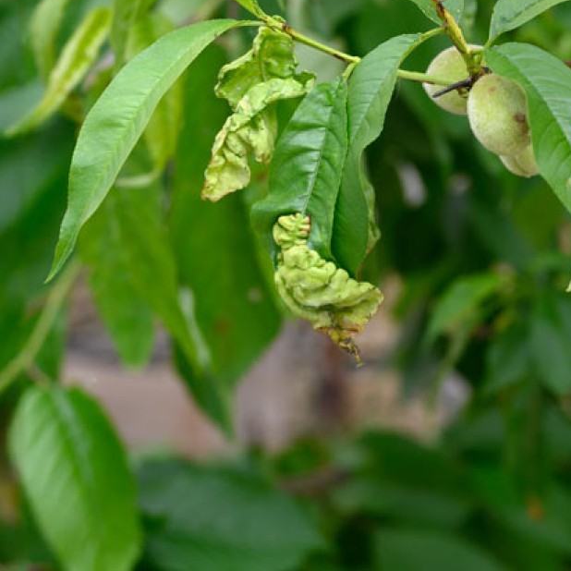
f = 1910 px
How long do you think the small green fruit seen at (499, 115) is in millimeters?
I'd put the small green fruit seen at (499, 115) at 32 millimetres.
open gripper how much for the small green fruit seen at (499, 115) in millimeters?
roughly 22 millimetres
